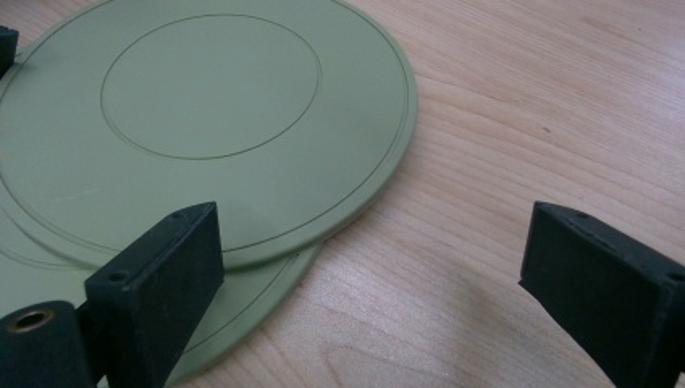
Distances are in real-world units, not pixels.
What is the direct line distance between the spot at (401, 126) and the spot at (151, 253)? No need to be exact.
4 in

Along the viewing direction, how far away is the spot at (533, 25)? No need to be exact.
8 in

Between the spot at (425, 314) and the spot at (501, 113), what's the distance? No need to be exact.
4 in

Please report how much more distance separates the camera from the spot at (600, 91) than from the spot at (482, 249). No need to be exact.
2 in

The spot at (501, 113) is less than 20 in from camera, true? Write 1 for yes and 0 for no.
1

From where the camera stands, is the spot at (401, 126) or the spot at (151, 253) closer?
The spot at (151, 253)

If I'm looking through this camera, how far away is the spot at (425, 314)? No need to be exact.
4 in

